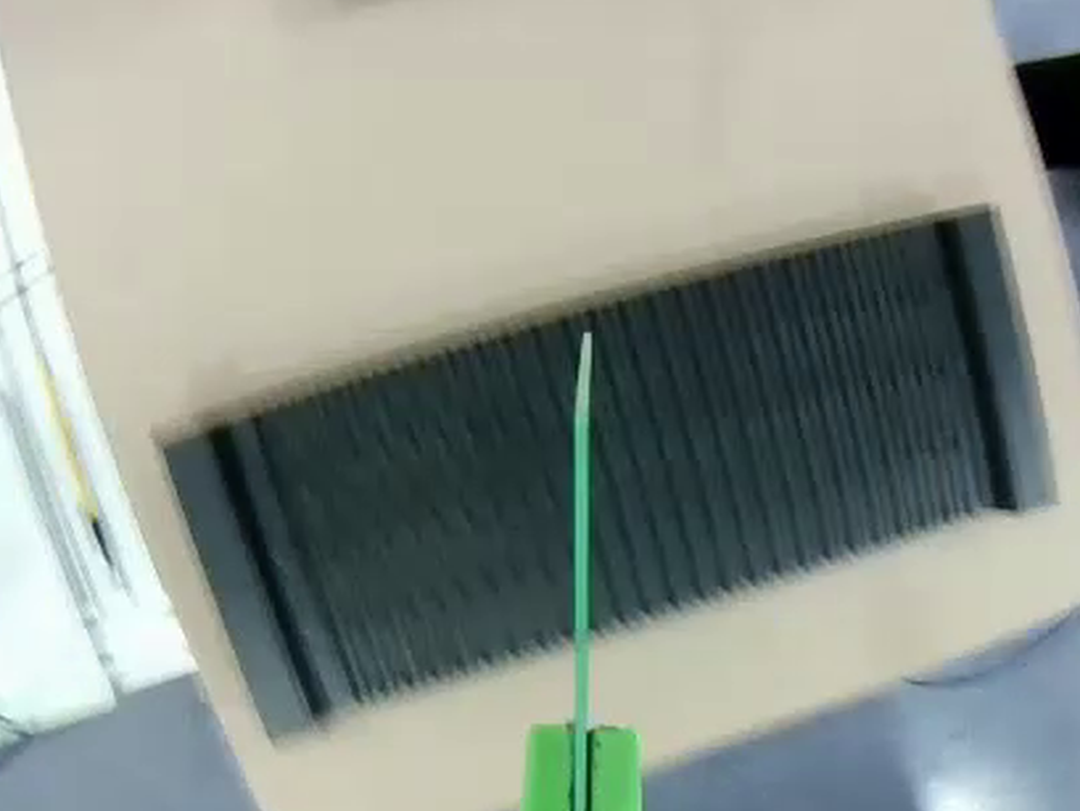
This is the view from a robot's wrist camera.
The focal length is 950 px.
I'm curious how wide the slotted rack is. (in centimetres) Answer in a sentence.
That'd be about 17.4 cm.
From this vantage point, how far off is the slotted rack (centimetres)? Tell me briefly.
Looks like 52.1 cm.
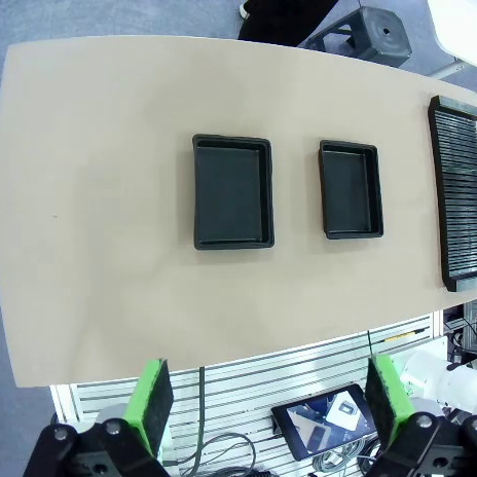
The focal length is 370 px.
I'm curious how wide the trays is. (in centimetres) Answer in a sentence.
That'd be about 13.2 cm.
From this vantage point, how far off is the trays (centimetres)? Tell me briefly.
Looks like 63.5 cm.
